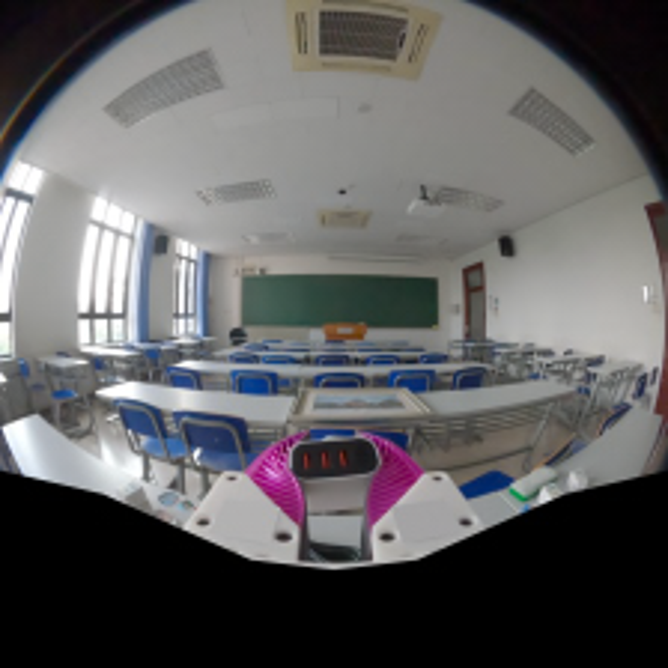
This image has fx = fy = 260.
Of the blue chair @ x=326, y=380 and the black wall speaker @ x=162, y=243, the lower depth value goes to the blue chair.
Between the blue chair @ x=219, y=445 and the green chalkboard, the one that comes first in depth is the blue chair.
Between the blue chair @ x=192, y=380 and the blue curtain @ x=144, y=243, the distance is 367.9 cm.
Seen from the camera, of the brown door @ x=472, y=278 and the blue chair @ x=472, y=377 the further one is the brown door.
